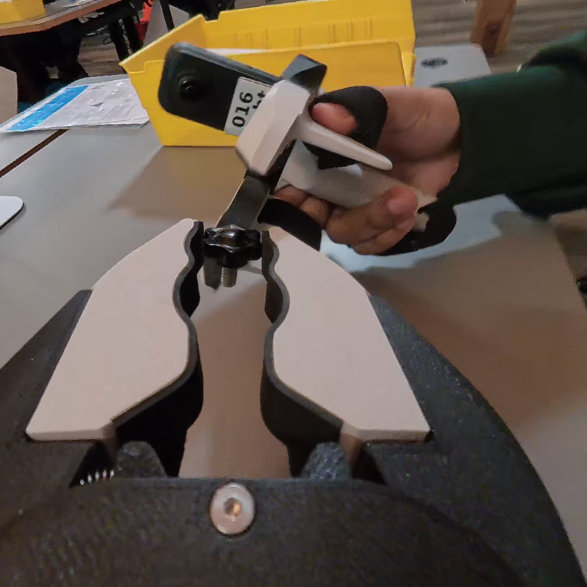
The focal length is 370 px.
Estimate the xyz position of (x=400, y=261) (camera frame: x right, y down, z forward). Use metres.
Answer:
(0.073, -0.024, 0.276)

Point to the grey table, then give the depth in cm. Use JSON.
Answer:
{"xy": [63, 194], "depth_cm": 37.7}

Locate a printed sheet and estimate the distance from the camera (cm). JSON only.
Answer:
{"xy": [82, 107], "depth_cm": 57.0}

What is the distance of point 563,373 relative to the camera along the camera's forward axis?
21.6cm

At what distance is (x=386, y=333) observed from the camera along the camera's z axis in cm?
8.7

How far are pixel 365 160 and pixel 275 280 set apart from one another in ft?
0.256

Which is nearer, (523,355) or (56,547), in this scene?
(56,547)

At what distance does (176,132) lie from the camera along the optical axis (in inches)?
16.14

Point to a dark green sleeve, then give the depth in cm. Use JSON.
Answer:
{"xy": [565, 117], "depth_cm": 23.5}

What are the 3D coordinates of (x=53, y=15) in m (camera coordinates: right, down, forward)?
(-1.350, -1.575, 1.783)

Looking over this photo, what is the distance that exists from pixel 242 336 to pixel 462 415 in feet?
0.582

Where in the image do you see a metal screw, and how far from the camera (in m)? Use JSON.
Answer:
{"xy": [229, 277], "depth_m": 0.137}

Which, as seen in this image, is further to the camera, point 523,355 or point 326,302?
point 523,355

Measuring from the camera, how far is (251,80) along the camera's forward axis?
229 mm

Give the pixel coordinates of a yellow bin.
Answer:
[324,40]

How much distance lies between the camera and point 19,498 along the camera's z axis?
53mm

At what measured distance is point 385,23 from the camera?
451 millimetres

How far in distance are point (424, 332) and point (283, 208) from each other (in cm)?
11.0

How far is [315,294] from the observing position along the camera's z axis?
0.312ft

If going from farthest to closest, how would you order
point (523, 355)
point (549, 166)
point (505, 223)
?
point (505, 223), point (549, 166), point (523, 355)

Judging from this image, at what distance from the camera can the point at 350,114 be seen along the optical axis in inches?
6.76

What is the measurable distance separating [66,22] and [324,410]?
2.642 m
